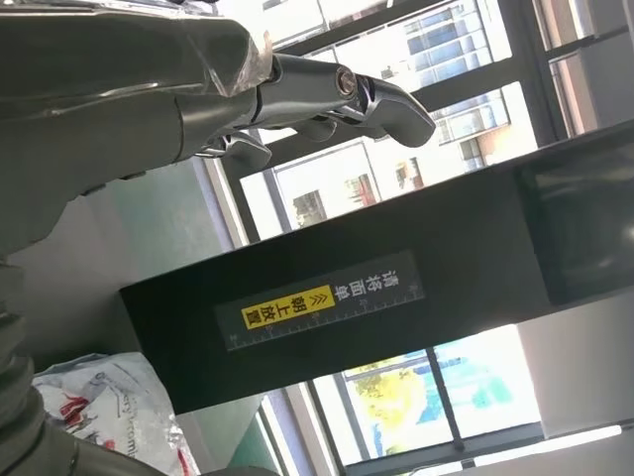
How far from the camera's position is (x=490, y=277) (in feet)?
1.307

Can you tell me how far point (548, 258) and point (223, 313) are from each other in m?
0.324

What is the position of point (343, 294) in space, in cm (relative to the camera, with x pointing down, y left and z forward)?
(5.5, -2.6, 42.3)

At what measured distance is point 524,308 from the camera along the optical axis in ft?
1.312

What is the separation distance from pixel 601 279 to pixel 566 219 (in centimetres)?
6.6

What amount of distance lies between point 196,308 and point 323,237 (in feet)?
0.530

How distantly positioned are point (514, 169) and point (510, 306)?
128 mm

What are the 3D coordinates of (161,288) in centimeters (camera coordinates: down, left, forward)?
(5.4, 16.8, 46.5)

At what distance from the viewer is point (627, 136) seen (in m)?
0.373

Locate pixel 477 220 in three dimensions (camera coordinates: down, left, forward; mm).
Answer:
(-16, -147, 392)

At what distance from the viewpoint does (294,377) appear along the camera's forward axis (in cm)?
45.5

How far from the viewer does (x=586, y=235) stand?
385mm

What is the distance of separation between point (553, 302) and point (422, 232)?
5.46 inches

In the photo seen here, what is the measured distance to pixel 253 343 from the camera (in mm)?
455

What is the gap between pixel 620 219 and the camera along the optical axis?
1.247 ft

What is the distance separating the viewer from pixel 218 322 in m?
0.458

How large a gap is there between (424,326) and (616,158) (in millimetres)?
228

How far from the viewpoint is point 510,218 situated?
1.276ft
